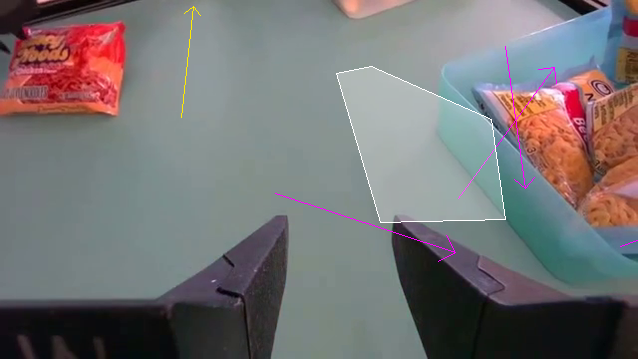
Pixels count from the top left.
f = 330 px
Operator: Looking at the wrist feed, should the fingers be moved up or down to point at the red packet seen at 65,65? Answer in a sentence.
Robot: In the gripper's camera frame, the direction toward the red packet seen at 65,65 is up.
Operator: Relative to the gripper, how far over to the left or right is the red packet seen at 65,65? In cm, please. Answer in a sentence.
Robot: The TCP must translate sideways to align with the red packet seen at 65,65, by 29.4 cm left.
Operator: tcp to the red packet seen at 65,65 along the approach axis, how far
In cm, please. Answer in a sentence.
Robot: The gripper's remaining advance to be level with the red packet seen at 65,65 is 28.8 cm.
